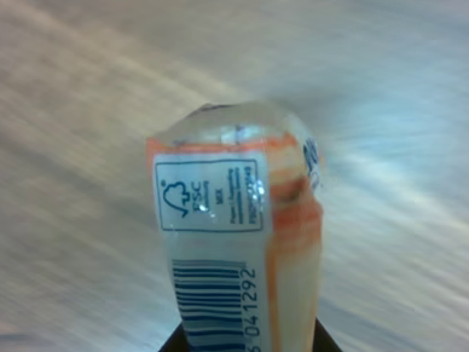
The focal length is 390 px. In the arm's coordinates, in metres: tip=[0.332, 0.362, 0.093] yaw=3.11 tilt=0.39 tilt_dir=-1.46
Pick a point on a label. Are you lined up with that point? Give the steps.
Label: at (213, 202)
Spot straight below the gripper: (255, 322)
Error right in the image: about -0.003 m
Error up in the image: about 0.033 m
Image right, in the arm's axes = (cos(yaw), sin(yaw)) = (cos(3.11), sin(3.11)) = (-1.000, 0.032)
Image up, in the arm's axes = (-sin(yaw), cos(yaw)) = (-0.032, -1.000)
Move = error right * image right + error up * image up = -0.003 * (-1.000, 0.032) + 0.033 * (-0.032, -1.000) = (0.002, -0.033) m
Goal = tip + move = (0.332, 0.362) + (0.002, -0.033) = (0.334, 0.329) m
Distance to move = sqrt(0.002^2 + (-0.033)^2) = 0.033 m
Lined up (within 0.02 m)? 0.033 >= 0.02, so no
